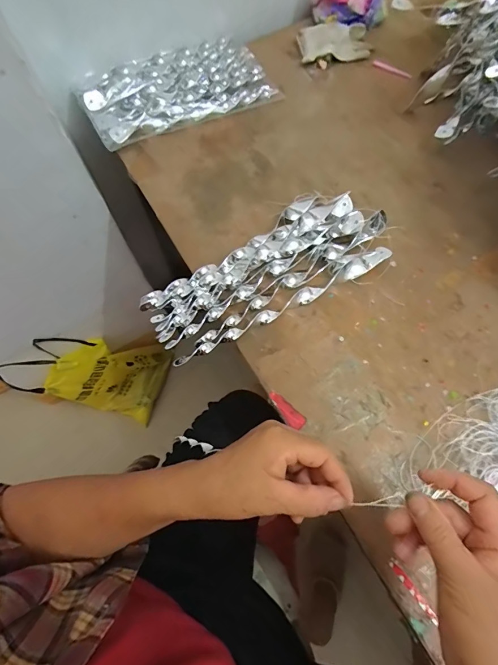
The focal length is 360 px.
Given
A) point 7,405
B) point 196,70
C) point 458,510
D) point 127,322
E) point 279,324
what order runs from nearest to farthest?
1. point 458,510
2. point 279,324
3. point 196,70
4. point 127,322
5. point 7,405

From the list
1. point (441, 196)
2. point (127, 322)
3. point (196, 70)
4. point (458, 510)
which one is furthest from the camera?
point (127, 322)

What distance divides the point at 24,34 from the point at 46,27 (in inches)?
1.26

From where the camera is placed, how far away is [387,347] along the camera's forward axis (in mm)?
420

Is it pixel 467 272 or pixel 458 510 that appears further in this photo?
pixel 467 272

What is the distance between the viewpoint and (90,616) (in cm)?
24.4

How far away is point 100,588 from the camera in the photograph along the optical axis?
0.265 meters

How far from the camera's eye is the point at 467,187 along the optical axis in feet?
1.681

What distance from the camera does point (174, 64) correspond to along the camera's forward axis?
2.032 feet

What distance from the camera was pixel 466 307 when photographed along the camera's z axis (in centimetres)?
44.1

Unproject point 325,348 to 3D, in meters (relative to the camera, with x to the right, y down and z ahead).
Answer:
(0.090, 0.019, 0.424)

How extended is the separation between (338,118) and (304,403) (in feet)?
1.554

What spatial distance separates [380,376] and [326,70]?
0.573 meters

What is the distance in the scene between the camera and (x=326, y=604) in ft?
2.829

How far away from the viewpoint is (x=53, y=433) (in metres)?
1.213

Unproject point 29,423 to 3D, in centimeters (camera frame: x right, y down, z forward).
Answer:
(-72.5, 29.9, 119.6)

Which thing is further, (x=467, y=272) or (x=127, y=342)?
(x=127, y=342)

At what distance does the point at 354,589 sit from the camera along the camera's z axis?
86.8cm

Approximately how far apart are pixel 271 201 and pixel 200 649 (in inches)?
19.75

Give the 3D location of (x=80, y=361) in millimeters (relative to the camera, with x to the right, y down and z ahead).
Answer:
(-433, 73, 930)

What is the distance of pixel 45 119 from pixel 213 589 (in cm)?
64.5

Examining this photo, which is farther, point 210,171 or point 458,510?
point 210,171

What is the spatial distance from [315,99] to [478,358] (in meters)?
0.492
